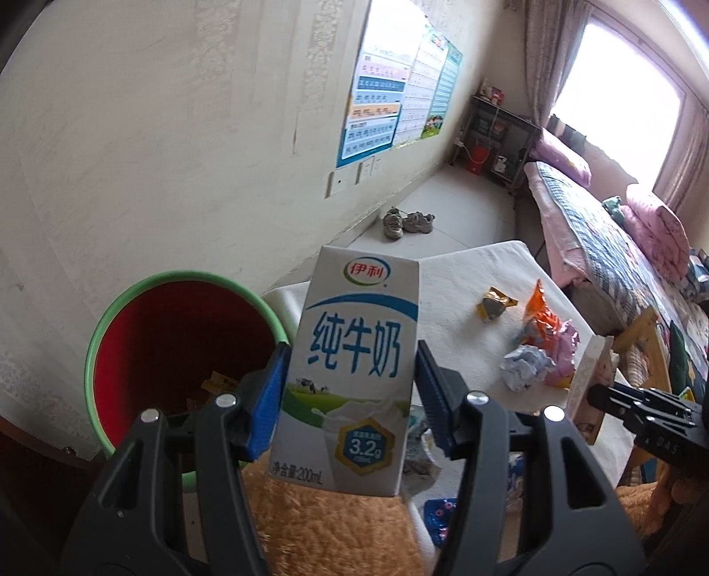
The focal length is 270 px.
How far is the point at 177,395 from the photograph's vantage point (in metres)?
0.343

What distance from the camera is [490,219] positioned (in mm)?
1665

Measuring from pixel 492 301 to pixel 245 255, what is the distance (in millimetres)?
534

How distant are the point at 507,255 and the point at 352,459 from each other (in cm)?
55.1

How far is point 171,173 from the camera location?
331 millimetres

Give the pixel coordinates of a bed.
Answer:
(621, 247)

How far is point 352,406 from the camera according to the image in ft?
0.316

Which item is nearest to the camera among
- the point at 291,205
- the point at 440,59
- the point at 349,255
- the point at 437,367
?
the point at 437,367

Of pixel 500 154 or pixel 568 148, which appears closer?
pixel 568 148

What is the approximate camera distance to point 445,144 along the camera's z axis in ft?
6.141

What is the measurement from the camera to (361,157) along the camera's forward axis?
86.5 cm

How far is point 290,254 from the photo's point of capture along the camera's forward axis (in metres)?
0.802

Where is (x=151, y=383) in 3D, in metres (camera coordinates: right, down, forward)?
(-0.296, 0.154, 0.298)

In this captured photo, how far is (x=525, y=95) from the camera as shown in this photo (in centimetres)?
183.0

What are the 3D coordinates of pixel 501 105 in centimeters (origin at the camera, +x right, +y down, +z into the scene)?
(148.6, -174.0, 203.1)

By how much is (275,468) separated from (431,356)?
77 mm

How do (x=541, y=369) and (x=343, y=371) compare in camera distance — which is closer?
(x=343, y=371)

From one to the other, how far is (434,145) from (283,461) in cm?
189.1
